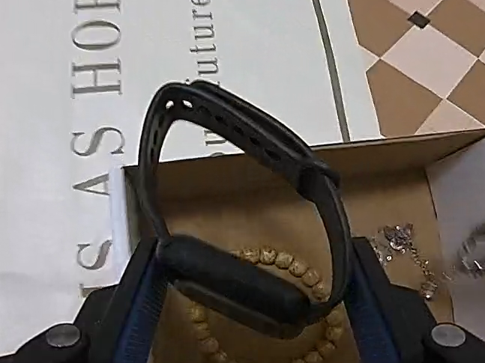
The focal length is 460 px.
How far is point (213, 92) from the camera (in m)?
0.128
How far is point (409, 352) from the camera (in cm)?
7.4
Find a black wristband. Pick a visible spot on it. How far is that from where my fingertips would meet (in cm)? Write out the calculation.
Where the fingertips would meet: at (249, 247), depth ≈ 13.1 cm
Black wristband: at (206, 272), depth ≈ 10.7 cm
Ahead = object depth − fingertip depth = 10.7 − 13.1 = -2.4 cm
Right of the fingertips ≈ -1.0 cm
Down from the fingertips ≈ 0.0 cm
Total distance = √(ahead² + right² + down²) = √((-2.4)² + (-1.0)² + 0.0²) = 2.6 cm
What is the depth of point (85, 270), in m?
0.214
